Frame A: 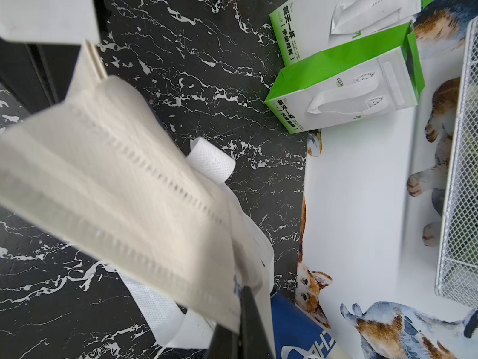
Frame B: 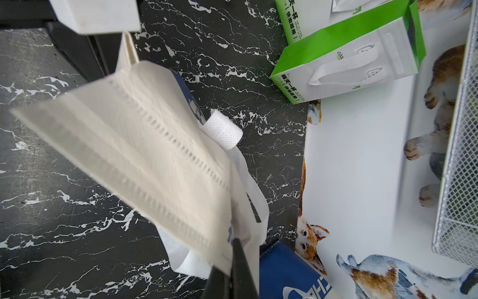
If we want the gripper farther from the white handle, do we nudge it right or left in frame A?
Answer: left
